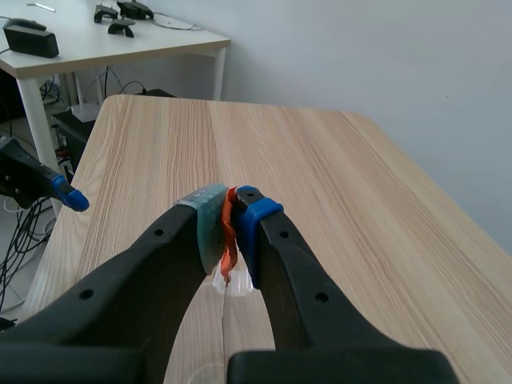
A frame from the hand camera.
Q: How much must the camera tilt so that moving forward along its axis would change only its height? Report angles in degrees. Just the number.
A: 52
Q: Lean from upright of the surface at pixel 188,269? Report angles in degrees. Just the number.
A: 12
